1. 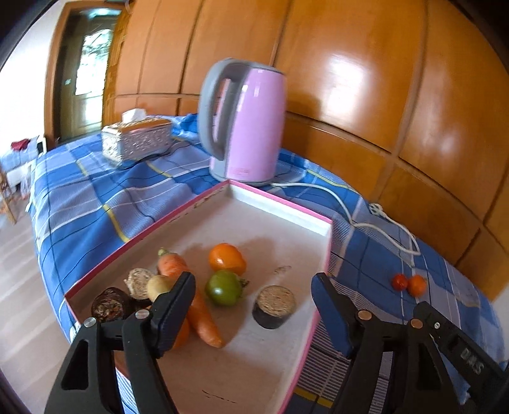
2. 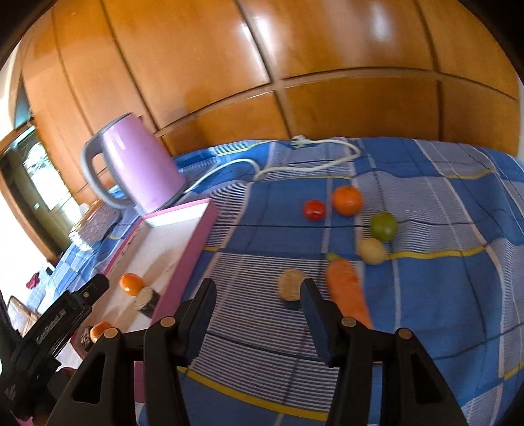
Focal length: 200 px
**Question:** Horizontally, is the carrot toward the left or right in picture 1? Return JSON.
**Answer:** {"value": "left"}

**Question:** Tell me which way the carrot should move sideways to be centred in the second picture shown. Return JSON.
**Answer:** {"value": "left"}

